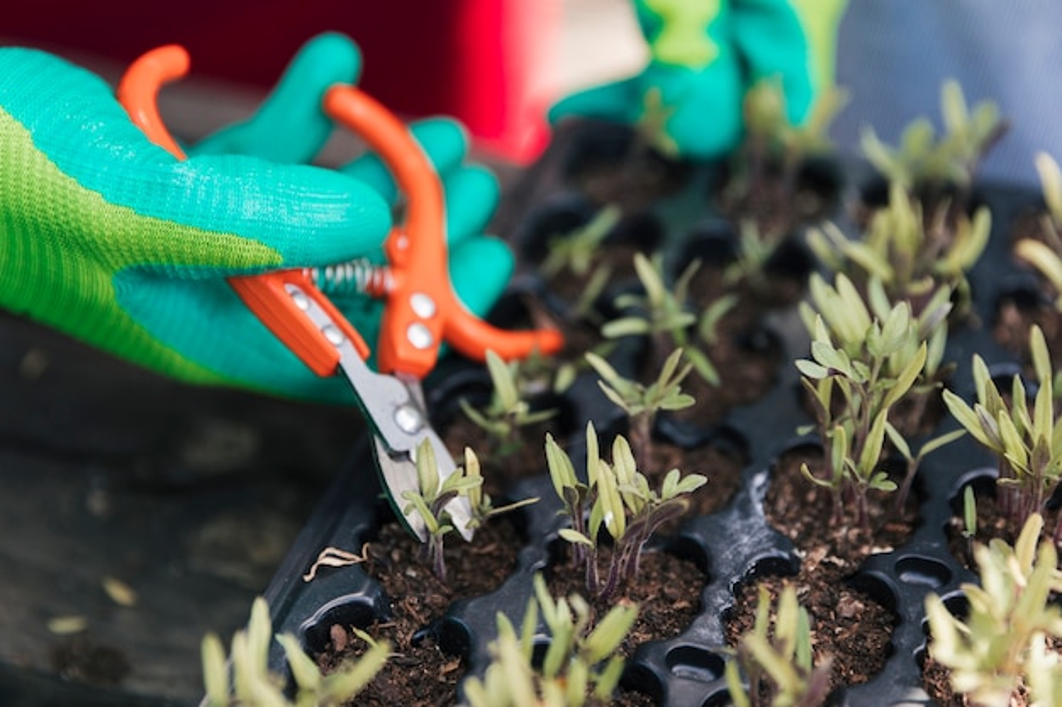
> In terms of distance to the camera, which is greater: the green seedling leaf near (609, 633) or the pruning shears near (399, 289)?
The pruning shears.
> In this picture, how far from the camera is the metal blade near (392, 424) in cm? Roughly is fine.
Approximately 62 cm.
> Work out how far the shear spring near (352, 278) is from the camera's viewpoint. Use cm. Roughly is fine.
Approximately 64 cm.
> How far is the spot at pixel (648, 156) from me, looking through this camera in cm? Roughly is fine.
Approximately 81 cm.
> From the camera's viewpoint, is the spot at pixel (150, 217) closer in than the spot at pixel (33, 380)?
Yes.
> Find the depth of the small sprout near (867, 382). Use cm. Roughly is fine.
Approximately 61 cm.
